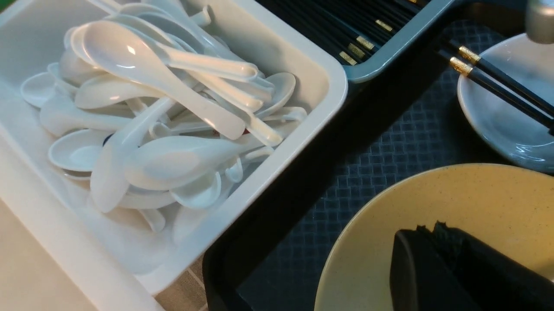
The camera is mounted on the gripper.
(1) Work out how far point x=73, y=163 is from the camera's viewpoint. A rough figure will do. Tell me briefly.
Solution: About 33cm from the camera.
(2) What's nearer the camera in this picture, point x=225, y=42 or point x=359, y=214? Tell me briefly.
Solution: Point x=359, y=214 is closer to the camera.
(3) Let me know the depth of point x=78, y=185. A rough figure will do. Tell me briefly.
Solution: About 33cm from the camera.
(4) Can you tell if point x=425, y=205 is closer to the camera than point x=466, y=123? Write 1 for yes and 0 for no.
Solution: 1
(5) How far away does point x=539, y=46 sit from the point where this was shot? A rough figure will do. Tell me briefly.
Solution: The camera is 37cm from point x=539, y=46.
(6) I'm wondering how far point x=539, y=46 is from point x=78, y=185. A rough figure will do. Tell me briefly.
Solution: Straight line: 43cm.
